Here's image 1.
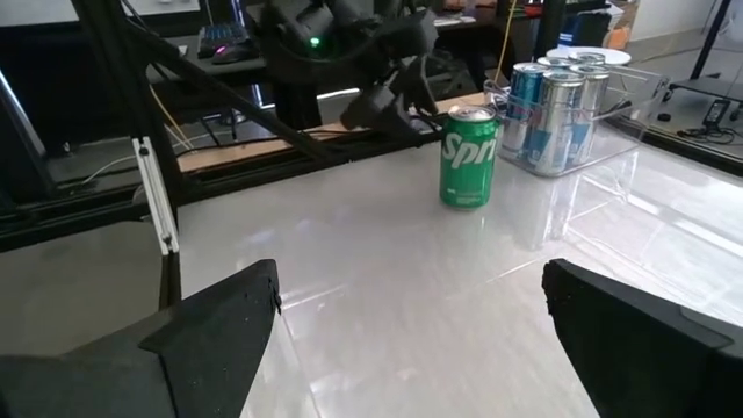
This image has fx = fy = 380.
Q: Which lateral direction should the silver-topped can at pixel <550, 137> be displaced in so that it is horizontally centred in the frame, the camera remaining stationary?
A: left
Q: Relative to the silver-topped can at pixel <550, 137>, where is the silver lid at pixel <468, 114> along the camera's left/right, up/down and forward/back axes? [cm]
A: 13.7 left, 0.8 up and 9.2 back
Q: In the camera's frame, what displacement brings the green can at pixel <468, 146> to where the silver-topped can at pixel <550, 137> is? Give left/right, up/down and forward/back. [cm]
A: 13.6 right, 2.8 up and 8.9 forward
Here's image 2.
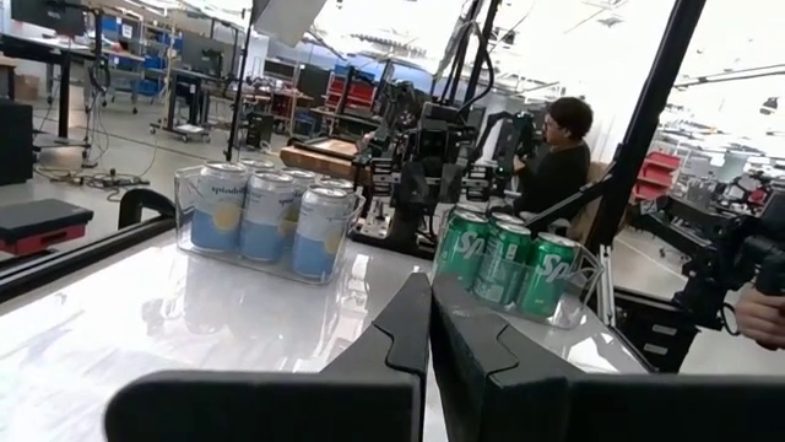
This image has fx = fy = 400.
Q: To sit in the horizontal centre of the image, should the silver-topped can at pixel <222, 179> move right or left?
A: right
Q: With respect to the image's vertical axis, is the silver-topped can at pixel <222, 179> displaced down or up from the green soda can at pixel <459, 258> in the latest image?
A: up
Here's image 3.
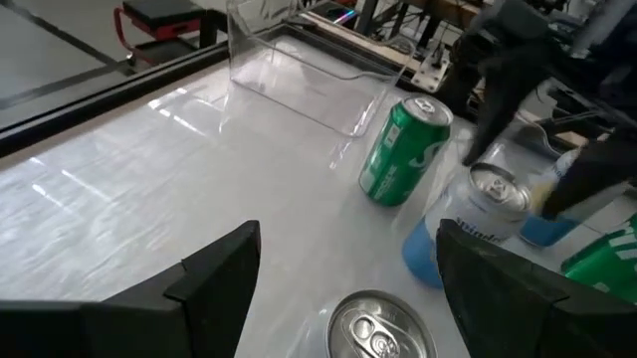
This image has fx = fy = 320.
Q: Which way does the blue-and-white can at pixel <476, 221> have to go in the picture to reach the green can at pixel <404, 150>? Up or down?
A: up
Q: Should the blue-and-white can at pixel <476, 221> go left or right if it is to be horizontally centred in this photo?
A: left
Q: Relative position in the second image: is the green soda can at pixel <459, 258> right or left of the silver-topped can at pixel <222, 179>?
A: right
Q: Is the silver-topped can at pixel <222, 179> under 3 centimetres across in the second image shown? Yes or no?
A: no
